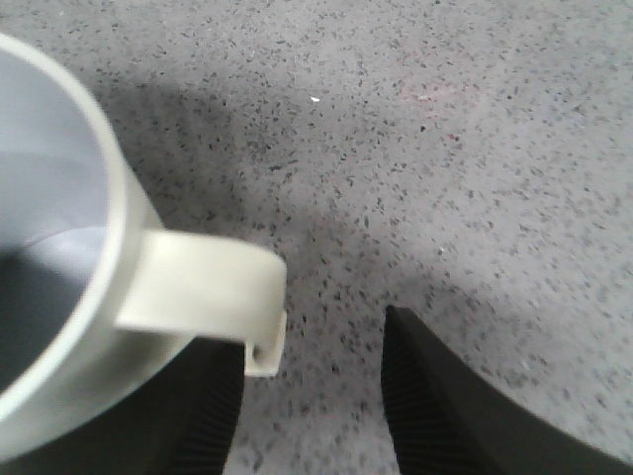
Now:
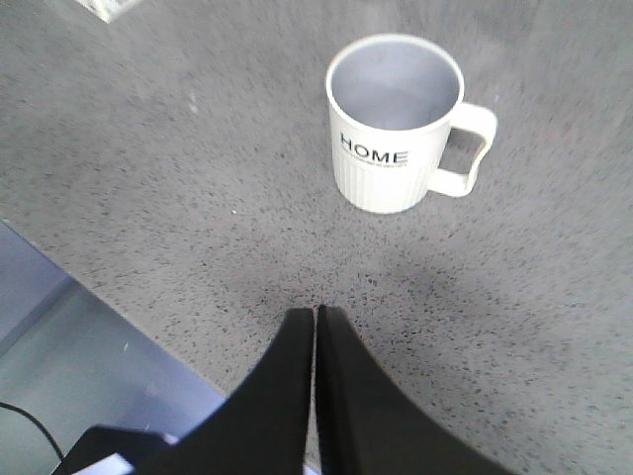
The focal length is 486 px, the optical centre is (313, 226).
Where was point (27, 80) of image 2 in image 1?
out of view
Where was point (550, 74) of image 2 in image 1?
[398, 34]
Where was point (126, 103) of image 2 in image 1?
out of view
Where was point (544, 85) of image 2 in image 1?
[391, 59]
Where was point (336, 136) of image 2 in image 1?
out of view
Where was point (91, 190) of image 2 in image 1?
out of view
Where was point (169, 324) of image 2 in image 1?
out of view
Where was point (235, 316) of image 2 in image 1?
out of view
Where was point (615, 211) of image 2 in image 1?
[564, 314]
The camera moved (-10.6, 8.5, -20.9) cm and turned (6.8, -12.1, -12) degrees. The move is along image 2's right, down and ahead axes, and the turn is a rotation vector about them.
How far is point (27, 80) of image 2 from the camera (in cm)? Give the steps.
In image 1: out of view, so can't triangulate
Depth ≈ 44.9 cm
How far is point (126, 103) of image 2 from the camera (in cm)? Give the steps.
In image 1: out of view, so can't triangulate
Depth ≈ 43.5 cm
